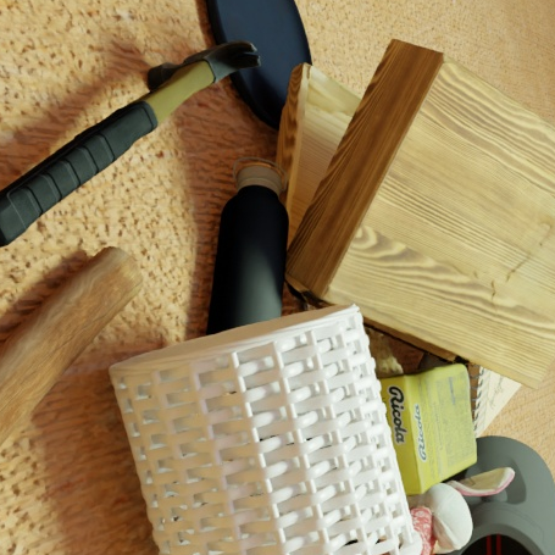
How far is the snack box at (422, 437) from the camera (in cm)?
118.9
